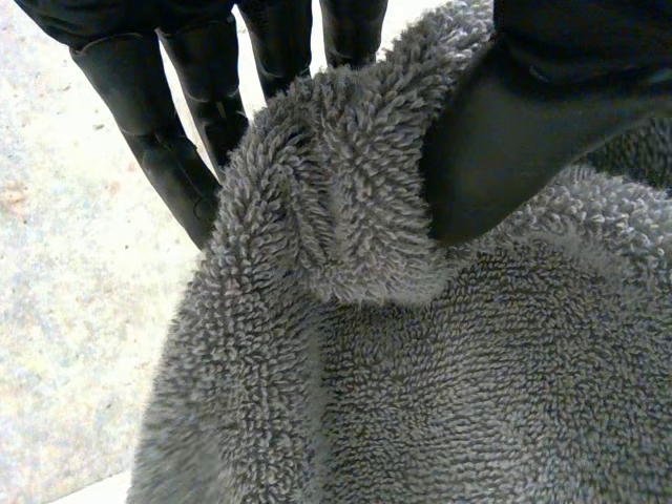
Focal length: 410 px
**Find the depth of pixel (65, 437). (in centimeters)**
56.0 centimeters.

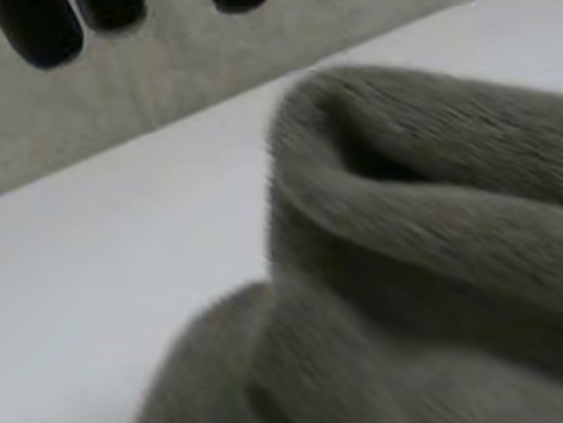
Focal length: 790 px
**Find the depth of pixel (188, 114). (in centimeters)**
74.7 centimeters.

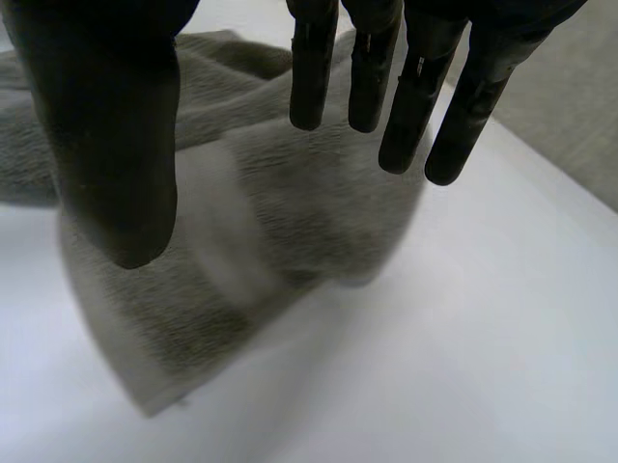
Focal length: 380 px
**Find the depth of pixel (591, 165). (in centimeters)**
61.1 centimeters.

